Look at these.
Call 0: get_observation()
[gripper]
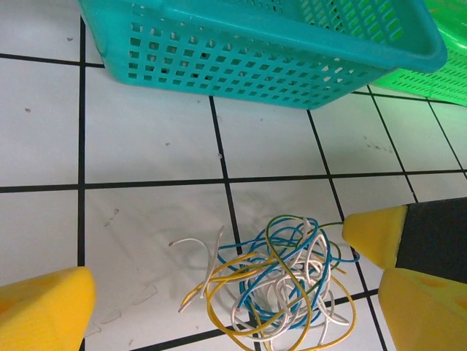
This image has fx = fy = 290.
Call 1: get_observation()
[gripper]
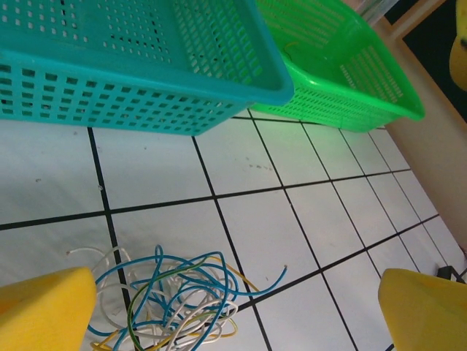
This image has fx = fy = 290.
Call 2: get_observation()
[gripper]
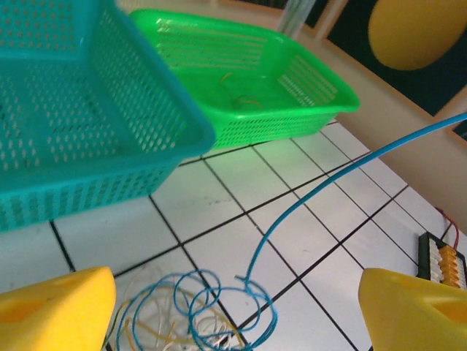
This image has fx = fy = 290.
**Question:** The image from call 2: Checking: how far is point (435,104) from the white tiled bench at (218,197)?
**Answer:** About 19.9 inches, straight-line.

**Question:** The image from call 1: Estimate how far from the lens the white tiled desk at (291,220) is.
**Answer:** 12.7 inches, roughly.

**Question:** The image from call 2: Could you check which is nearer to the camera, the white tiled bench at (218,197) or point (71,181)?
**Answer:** Point (71,181) is the nearer one.

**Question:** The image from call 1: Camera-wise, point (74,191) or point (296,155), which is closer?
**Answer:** Point (74,191) is closer to the camera.

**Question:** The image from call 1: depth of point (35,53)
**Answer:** Maybe 5.1 inches.

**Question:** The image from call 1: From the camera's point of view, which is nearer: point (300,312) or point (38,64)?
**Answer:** Point (38,64), it seems.

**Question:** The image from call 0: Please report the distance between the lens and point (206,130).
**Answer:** It's about 9.2 inches away.

